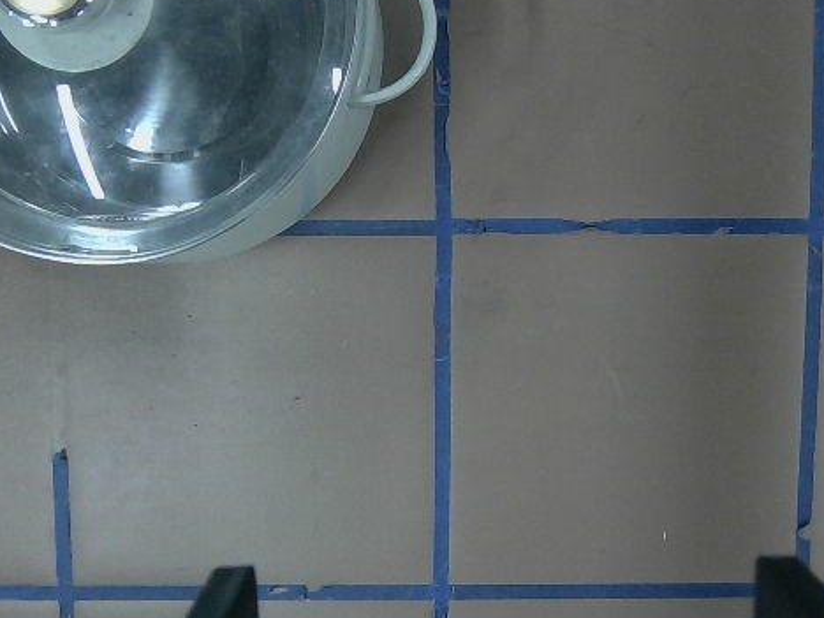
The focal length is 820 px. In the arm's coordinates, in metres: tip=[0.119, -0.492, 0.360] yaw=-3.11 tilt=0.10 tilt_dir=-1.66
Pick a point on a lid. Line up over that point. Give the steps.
Lid: at (113, 41)
Spot straight below the gripper: (455, 365)
Error right in the picture ~ -0.140 m
Error up in the picture ~ 0.159 m
Picture right, in the arm's axes = (cos(yaw), sin(yaw)) = (cos(-3.11), sin(-3.11)) = (-1.000, -0.032)
Picture up, in the arm's axes = (-sin(yaw), cos(yaw)) = (0.032, -1.000)
Move = error right * picture right + error up * picture up = -0.140 * (-1.000, -0.032) + 0.159 * (0.032, -1.000) = (0.145, -0.155) m
Target = tip + move = (0.119, -0.492) + (0.145, -0.155) = (0.264, -0.647) m
Distance to move = sqrt(0.145**2 + (-0.155)**2) = 0.212 m
Lined up to begin with (within 0.02 m)? 0.212 >= 0.02, so no
